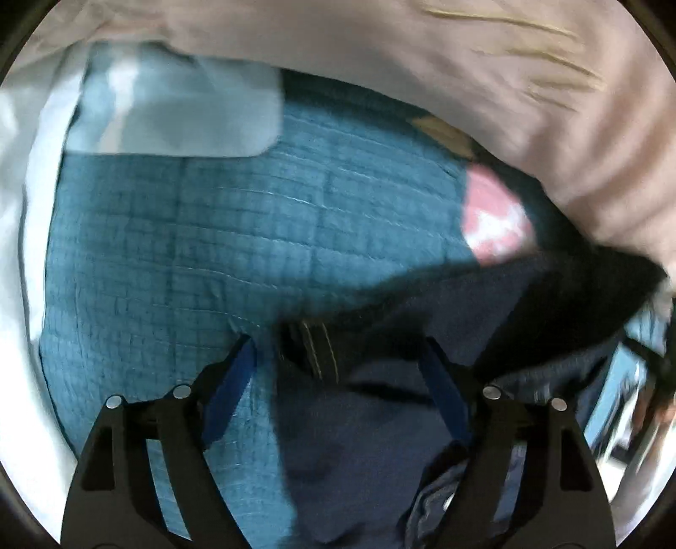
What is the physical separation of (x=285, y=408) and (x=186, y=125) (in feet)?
0.475

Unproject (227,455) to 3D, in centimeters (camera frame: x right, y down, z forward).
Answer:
(-6.8, 11.0, 11.9)

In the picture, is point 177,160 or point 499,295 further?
point 499,295

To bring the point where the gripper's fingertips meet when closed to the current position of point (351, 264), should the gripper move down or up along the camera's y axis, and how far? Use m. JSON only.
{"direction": "up", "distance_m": 0.039}

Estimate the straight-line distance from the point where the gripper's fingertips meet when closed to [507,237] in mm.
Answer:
123

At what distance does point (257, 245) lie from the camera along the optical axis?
111 millimetres

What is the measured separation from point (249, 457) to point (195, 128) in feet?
0.596

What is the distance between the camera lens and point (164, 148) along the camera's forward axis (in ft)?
0.304

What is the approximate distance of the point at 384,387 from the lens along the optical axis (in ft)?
0.384

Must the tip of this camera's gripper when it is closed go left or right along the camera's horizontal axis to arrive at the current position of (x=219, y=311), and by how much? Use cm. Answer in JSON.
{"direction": "left", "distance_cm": 5.5}

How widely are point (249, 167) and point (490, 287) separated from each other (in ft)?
0.445

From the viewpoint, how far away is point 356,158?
0.377 ft

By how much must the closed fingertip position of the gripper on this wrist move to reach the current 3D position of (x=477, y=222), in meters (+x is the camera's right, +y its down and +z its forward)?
(0.080, -0.064, 0.003)

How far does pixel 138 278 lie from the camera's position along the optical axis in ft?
0.328

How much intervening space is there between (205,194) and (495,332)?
16.7cm

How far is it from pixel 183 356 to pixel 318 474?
0.100m

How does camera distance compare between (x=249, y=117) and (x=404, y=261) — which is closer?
(x=249, y=117)

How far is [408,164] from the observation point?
0.121m

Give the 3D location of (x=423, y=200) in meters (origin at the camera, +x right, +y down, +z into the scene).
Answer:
(0.043, -0.037, 0.125)

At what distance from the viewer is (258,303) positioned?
0.115 meters

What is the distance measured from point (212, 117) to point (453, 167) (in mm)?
127

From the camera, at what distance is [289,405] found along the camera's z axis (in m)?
0.112

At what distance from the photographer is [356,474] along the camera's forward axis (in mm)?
121

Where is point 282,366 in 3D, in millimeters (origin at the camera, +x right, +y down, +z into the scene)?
(-27, 44, 117)
